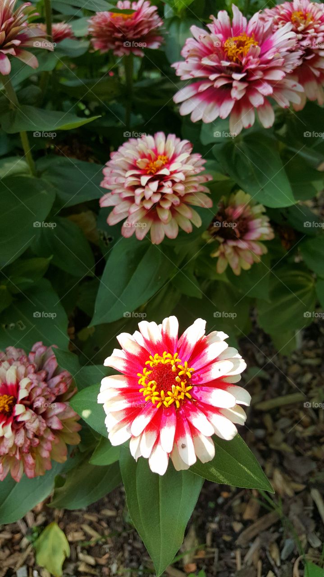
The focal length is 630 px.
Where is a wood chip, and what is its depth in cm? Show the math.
Location: (257, 528)
Edge pixels: (237, 543), (276, 513)
Size in pixels = sqrt((276 - 237)^2 + (543 - 513)^2) = 49 px
Physical size: about 3.5 cm
Depth = focal length * physical size / size in pixels = 630 * 3.5 / 49 = 45.0 cm
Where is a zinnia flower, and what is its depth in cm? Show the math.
Location: (173, 393)
Edge pixels: (143, 456), (205, 321)
Size in pixels = sqrt((205 - 143)^2 + (456 - 321)^2) = 149 px
Physical size: about 6.6 cm
Depth = focal length * physical size / size in pixels = 630 * 6.6 / 149 = 27.9 cm
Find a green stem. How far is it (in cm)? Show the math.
Location: (128, 86)
Edge pixels: (128, 54), (128, 129)
Size in pixels = 129 - 54 = 75 px
Physical size: about 5.3 cm
Depth = focal length * physical size / size in pixels = 630 * 5.3 / 75 = 44.5 cm
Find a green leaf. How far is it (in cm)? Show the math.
Location: (130, 278)
Edge pixels: (93, 325), (156, 246)
Size in pixels = sqrt((156 - 93)^2 + (325 - 246)^2) = 101 px
Physical size: about 6.0 cm
Depth = focal length * physical size / size in pixels = 630 * 6.0 / 101 = 37.4 cm
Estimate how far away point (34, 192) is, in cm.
38.8
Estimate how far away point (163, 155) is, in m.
0.360
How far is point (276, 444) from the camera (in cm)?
48.7
